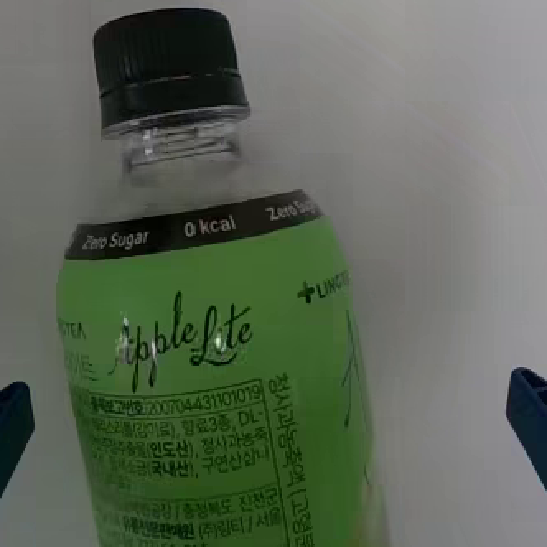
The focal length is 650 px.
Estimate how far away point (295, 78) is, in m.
0.182
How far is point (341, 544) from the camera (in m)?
0.123
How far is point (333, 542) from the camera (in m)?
0.121
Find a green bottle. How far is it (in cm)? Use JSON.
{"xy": [234, 404], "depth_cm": 11.4}
